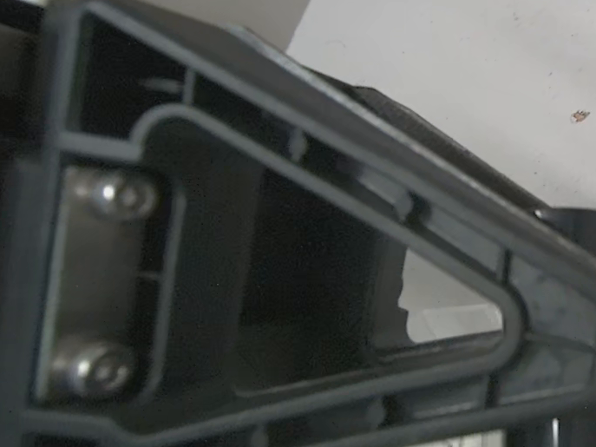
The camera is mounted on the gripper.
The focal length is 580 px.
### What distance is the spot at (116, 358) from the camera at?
9.0 cm

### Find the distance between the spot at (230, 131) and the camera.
8.3 cm

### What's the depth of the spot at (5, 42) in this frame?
9.8 cm

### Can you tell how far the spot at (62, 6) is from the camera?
9.1 cm

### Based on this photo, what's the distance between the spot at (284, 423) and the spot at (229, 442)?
0.7 cm

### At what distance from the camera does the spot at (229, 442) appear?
8.6 cm

